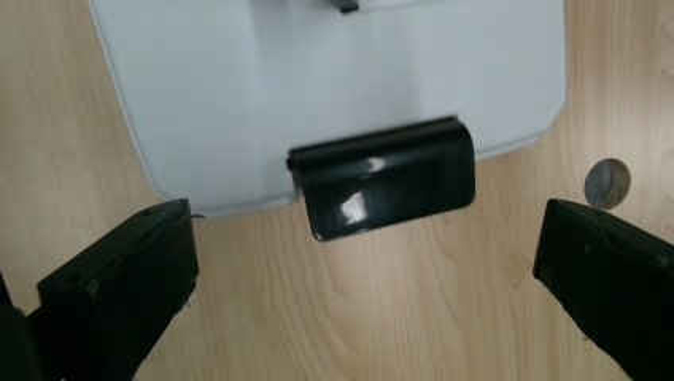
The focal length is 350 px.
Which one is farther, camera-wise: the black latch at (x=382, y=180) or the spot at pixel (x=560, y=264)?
The black latch at (x=382, y=180)
